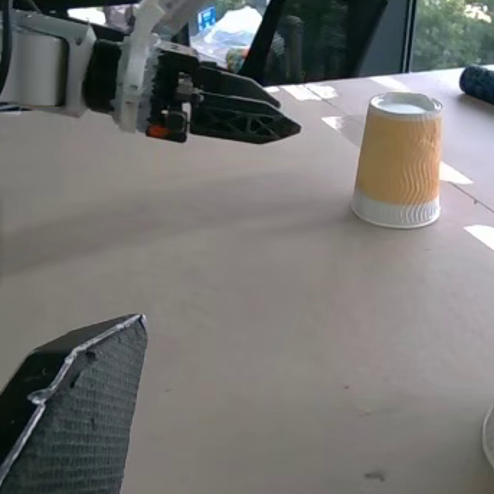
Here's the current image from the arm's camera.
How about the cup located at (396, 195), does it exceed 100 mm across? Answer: no
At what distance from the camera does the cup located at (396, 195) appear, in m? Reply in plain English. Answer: From the lens, the cup located at (396, 195) is about 0.42 m away.
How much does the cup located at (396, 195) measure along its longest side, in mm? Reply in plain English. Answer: The object referred to as the cup located at (396, 195) is roughly 96 mm long.
